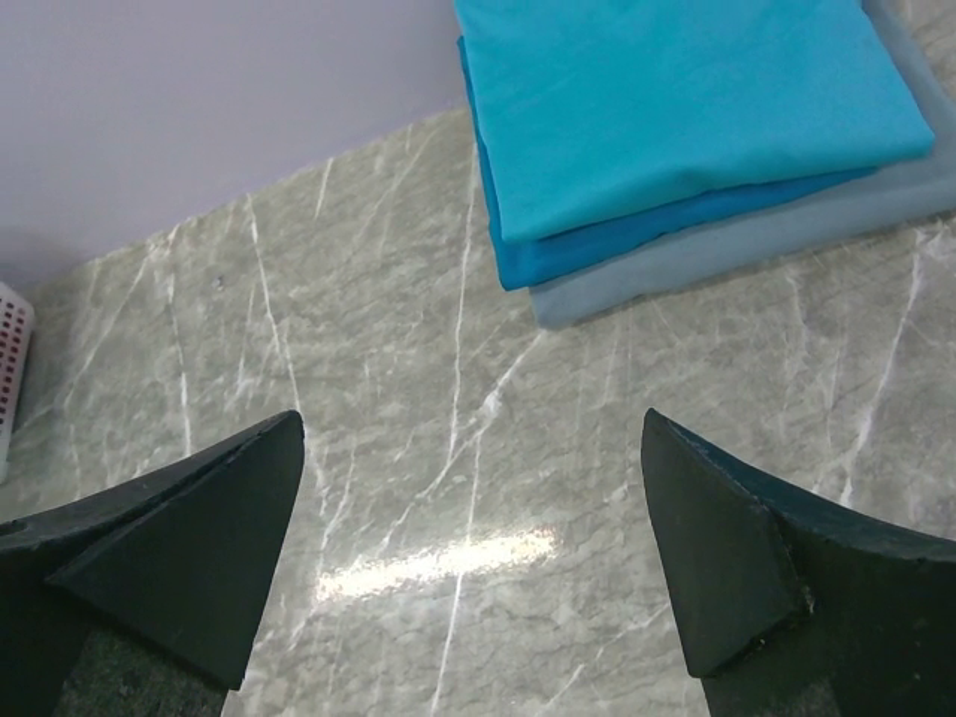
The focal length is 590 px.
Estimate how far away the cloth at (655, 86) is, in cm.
32.4
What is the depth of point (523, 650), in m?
0.346
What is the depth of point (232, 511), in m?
0.109
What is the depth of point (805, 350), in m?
0.348
